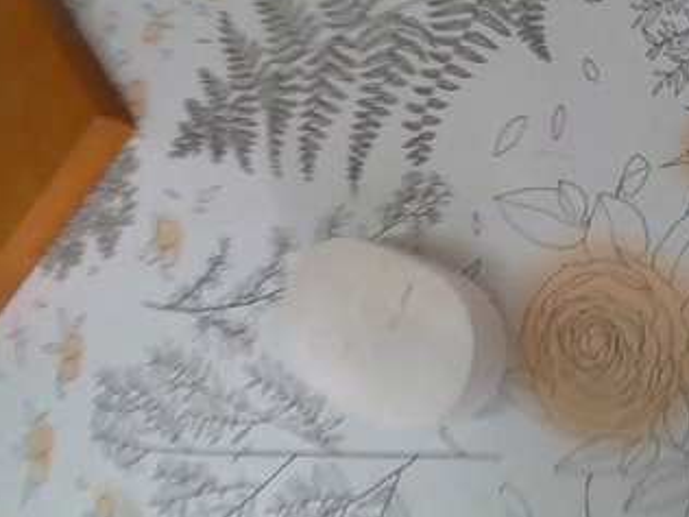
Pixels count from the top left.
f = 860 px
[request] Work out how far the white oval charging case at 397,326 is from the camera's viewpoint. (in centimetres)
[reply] 20.3 centimetres
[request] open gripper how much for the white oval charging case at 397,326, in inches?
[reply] 1.7 inches
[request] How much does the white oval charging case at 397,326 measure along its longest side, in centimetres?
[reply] 6.0 centimetres
